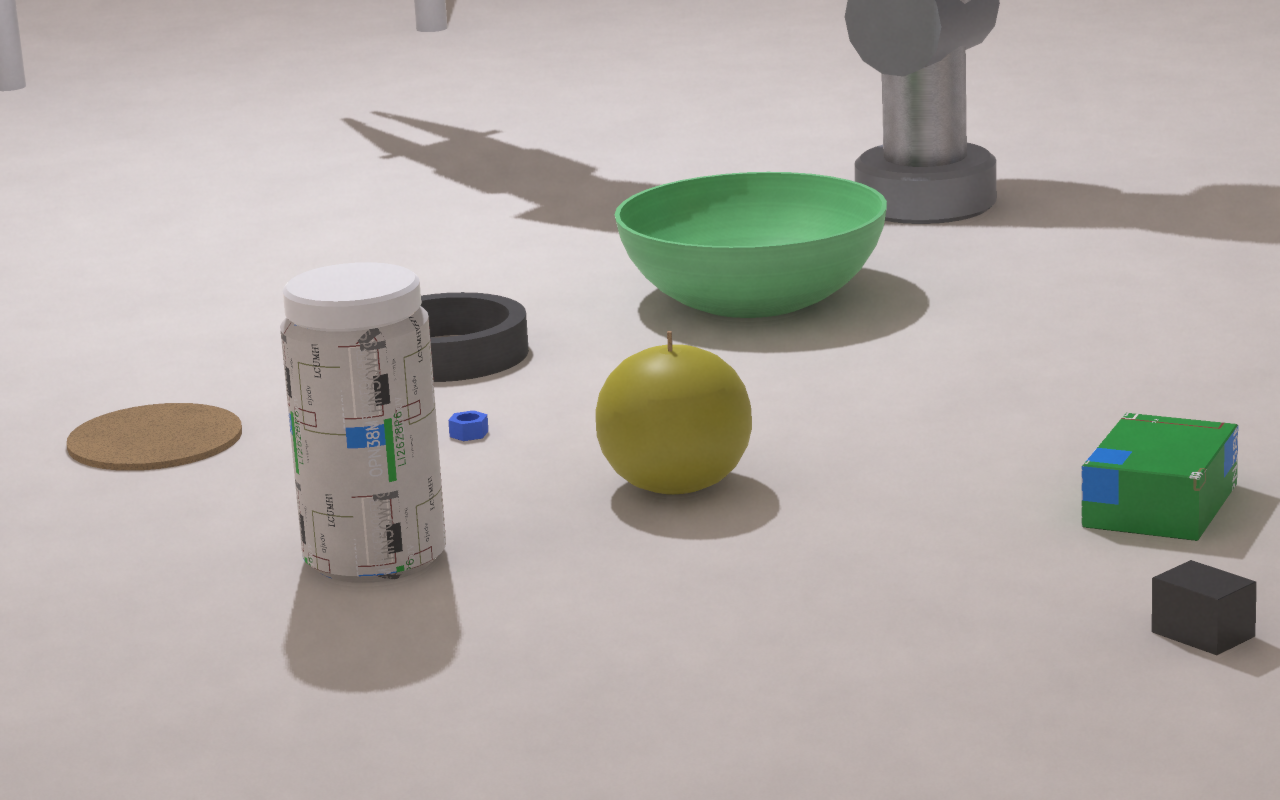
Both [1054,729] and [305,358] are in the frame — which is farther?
[305,358]

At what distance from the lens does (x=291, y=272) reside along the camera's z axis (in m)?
1.897

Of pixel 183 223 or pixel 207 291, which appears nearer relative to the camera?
pixel 207 291

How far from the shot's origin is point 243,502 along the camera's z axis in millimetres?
1511

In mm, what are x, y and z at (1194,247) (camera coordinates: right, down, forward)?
(355, -98, 1850)

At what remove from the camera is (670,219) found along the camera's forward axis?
1.834 m

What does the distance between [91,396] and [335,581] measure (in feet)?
1.111

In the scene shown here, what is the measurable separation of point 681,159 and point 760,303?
410mm

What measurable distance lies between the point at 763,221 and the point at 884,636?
581mm

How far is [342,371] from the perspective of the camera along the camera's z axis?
4.458ft

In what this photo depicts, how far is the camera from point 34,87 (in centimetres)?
244.4

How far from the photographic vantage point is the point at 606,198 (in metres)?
2.028

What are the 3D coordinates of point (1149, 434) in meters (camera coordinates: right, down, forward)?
(0.255, 0.017, 1.444)

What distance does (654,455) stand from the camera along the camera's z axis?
145.4cm

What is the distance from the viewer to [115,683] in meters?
1.307

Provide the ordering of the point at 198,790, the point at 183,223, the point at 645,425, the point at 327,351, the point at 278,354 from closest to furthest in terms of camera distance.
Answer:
the point at 198,790, the point at 327,351, the point at 645,425, the point at 278,354, the point at 183,223

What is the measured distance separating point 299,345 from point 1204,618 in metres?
0.437
